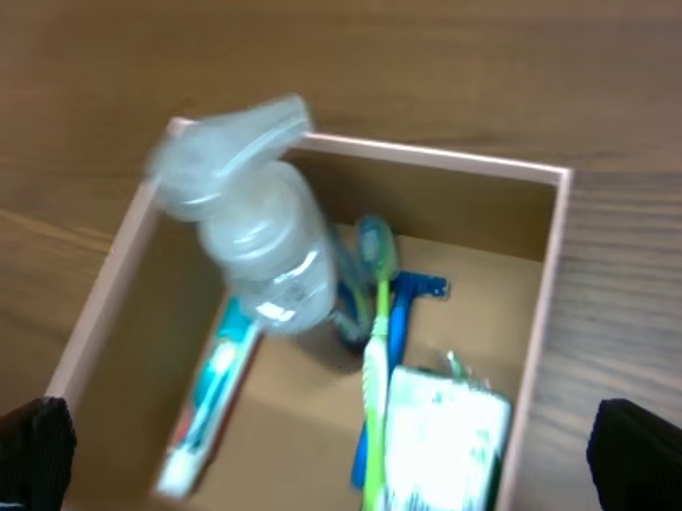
The lateral offset of the green toothbrush at (373,232) from the gripper fingertips is 3 cm to the right.
Measured along the approach axis, the fingertips are short of the green toothbrush at (373,232) by 20 cm.
